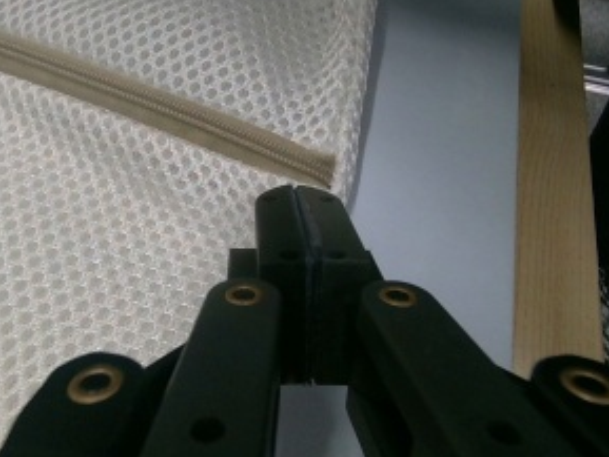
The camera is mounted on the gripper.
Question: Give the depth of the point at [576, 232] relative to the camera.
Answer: 0.147 metres.

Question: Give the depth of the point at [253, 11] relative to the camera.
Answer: 0.148 metres.

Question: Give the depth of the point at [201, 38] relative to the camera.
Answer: 0.138 metres.

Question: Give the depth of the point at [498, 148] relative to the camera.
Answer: 0.140 metres.

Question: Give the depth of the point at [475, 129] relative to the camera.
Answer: 0.143 metres.

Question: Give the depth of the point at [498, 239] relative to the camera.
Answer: 0.125 metres.

